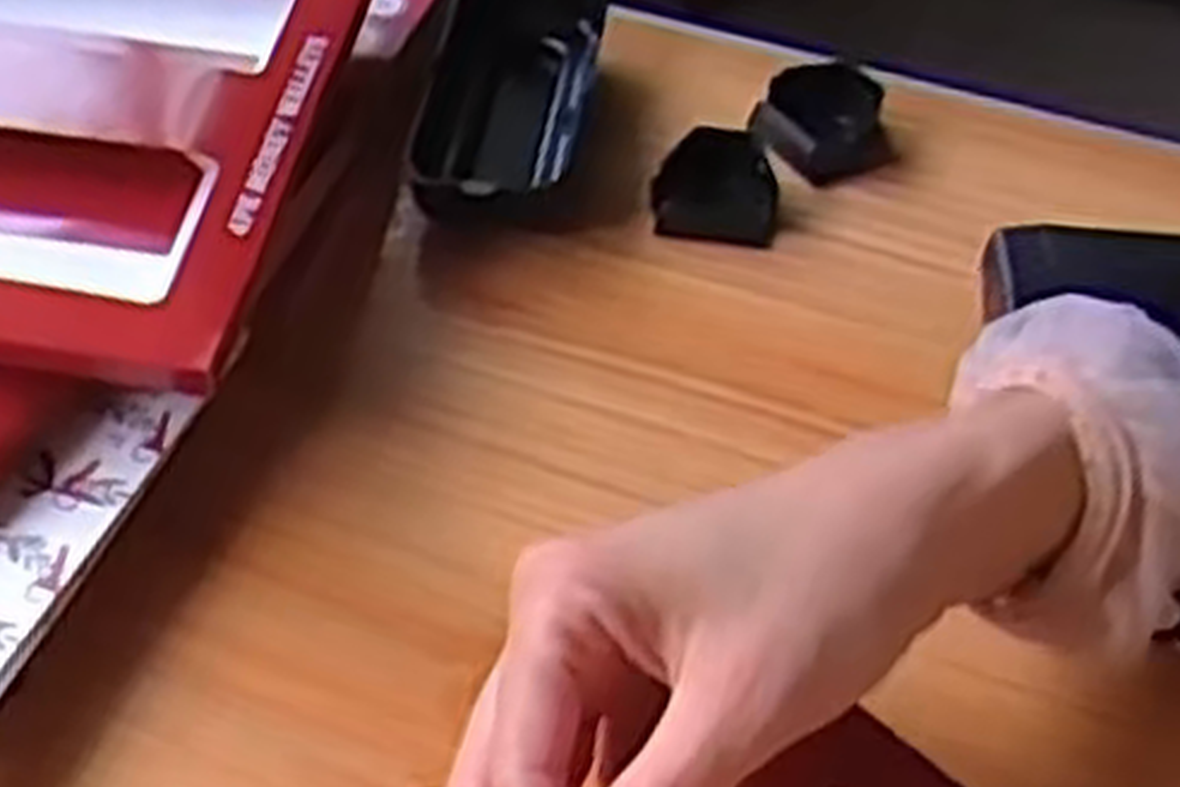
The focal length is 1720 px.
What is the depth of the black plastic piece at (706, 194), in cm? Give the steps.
Edge pixels: (649, 188), (780, 189)
Physical span ≈ 4.1 cm
Span in pixels = √((780 − 649)² + (189 − 188)²) = 131 px
Depth = focal length × physical span ÷ span in pixels = 1720 × 4.1 ÷ 131 = 53.8 cm
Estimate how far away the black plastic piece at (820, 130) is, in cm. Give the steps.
Edge pixels: (749, 127), (886, 127)
Physical span ≈ 4.5 cm
Span in pixels = 886 − 749 = 137 px
Depth = focal length × physical span ÷ span in pixels = 1720 × 4.5 ÷ 137 = 56.5 cm
